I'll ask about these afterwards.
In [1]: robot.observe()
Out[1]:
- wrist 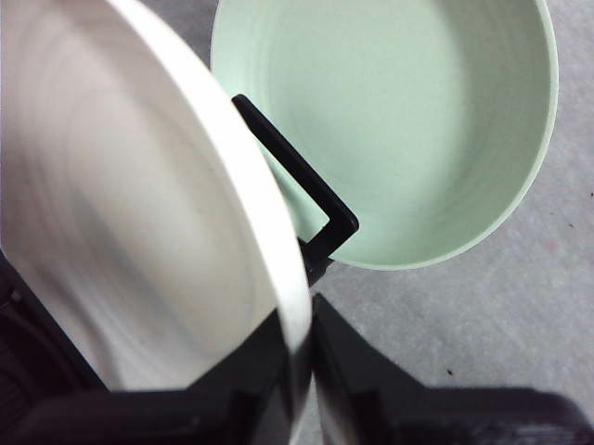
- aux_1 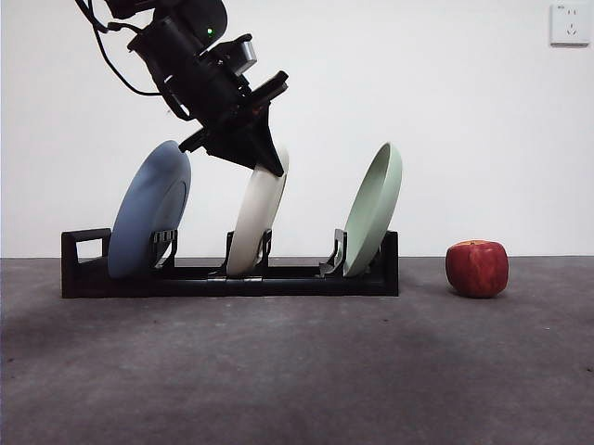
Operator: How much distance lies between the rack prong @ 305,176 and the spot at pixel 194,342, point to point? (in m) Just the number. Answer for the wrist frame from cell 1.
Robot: 0.114
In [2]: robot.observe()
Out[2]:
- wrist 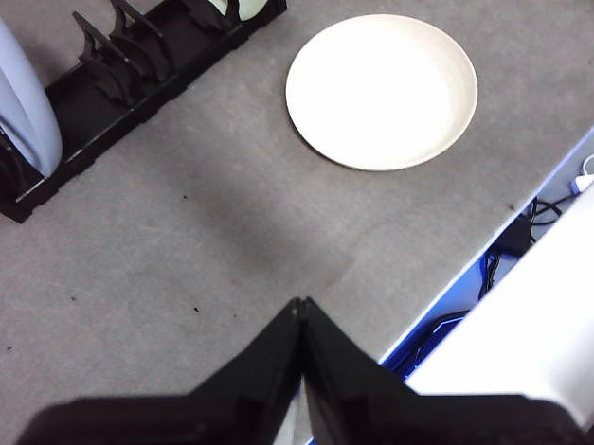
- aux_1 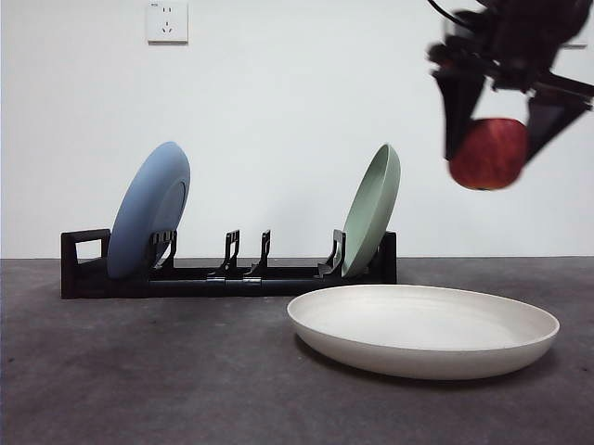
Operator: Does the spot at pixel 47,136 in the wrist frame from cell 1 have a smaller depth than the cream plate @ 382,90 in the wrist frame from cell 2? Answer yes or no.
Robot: Yes.
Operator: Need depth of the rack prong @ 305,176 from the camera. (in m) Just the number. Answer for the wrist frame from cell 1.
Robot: 0.240
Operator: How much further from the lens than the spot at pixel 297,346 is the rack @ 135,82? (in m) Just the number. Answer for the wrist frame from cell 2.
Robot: 0.371
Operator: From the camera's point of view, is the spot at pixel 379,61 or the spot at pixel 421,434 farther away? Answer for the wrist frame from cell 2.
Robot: spot at pixel 379,61
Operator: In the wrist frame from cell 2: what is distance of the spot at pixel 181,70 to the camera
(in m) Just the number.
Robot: 0.499
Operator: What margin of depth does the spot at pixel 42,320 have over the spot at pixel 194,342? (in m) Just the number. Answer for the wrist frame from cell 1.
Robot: 0.034
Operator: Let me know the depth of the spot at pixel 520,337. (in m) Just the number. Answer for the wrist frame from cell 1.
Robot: 0.323
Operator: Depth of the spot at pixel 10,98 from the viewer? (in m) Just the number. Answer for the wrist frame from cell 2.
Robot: 0.366
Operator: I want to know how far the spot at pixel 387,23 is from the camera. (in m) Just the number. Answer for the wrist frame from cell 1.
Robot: 0.224
